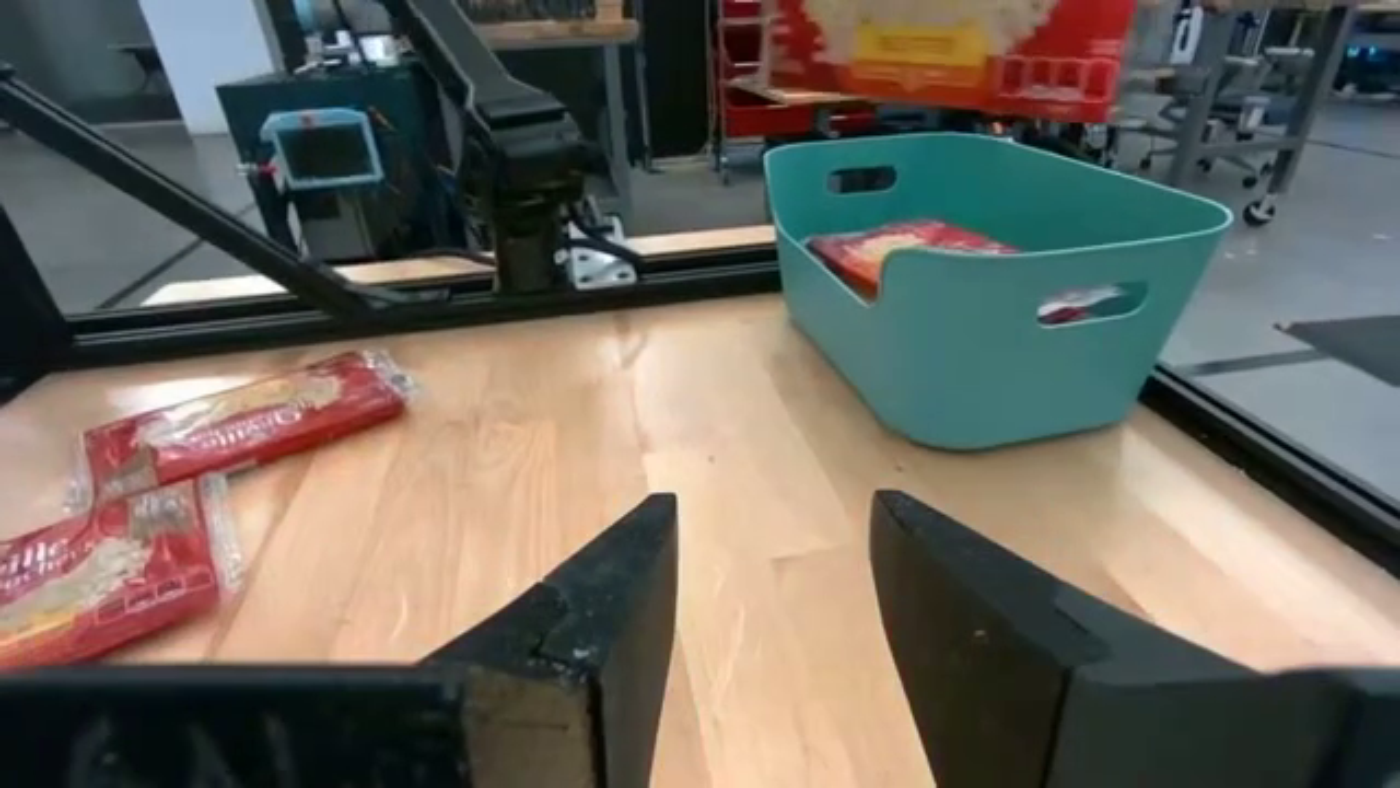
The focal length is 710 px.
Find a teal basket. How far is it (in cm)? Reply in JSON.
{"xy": [978, 379], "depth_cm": 35.4}
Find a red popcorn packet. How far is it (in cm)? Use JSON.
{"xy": [285, 414], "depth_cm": 42.4}
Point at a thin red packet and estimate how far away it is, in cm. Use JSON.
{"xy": [854, 252], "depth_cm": 46.2}
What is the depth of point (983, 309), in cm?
32.9
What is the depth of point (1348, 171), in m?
3.901
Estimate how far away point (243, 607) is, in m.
0.306
